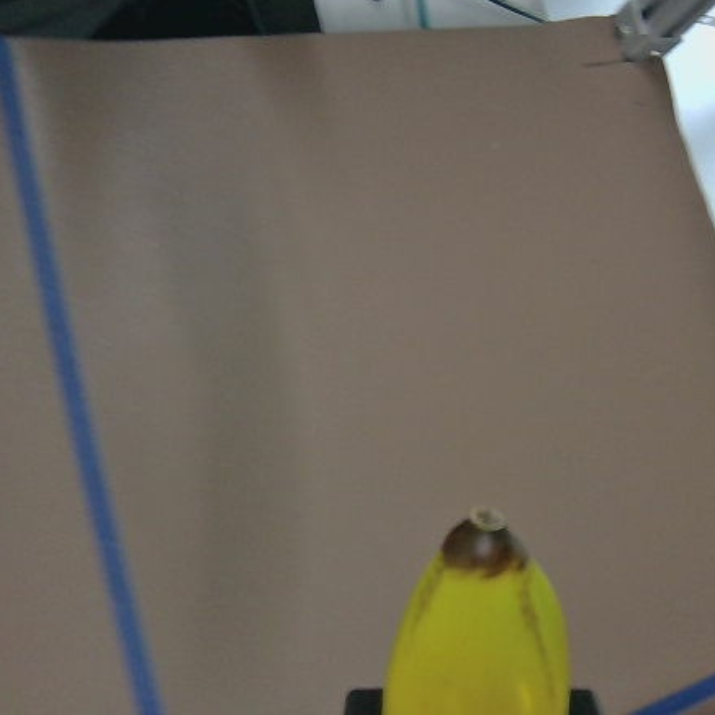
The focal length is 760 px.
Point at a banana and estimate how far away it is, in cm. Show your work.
Location: (481, 637)
Endpoints: (406, 611), (560, 611)
Size in pixels = 560 - 406 = 154 px
Physical size ≈ 2.7 cm
Distance = focal length · physical size / size in pixels = 760 · 2.7 / 154 = 13.3 cm
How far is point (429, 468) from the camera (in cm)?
40.2
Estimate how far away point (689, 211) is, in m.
0.503
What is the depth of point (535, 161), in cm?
46.6
